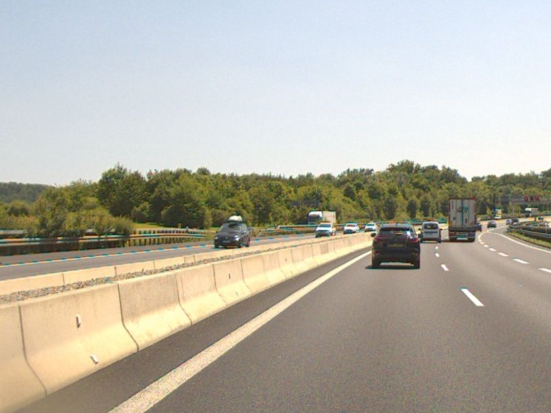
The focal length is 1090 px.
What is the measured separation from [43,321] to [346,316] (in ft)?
27.7

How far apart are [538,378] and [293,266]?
23.0 m

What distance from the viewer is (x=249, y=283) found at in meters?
24.1

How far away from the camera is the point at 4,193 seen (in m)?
32.1

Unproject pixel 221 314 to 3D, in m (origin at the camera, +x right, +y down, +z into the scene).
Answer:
(-0.91, 1.76, 18.80)

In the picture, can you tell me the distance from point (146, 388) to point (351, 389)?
1.92m

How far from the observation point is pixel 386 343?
1440cm

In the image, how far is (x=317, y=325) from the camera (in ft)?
54.8

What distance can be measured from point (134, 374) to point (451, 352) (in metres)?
3.99

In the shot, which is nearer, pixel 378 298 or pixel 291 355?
pixel 291 355

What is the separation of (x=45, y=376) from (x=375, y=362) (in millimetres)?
3848

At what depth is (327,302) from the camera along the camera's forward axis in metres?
21.9

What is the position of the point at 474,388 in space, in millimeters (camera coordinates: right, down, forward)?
(1894, 1662, 10266)

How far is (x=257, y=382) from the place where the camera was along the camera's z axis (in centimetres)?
1065

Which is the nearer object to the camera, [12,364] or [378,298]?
[12,364]

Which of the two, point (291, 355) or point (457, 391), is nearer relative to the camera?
point (457, 391)

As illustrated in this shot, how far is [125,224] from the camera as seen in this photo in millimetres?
72702

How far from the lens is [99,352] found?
1189 centimetres

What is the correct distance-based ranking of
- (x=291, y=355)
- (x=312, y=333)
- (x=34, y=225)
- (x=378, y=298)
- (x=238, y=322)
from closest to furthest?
(x=291, y=355)
(x=312, y=333)
(x=238, y=322)
(x=378, y=298)
(x=34, y=225)

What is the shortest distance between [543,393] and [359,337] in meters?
5.33

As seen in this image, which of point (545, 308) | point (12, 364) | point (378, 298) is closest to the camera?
point (12, 364)

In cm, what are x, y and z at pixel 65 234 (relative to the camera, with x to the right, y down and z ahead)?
(-1145, 151, 6173)

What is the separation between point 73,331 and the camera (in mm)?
11389
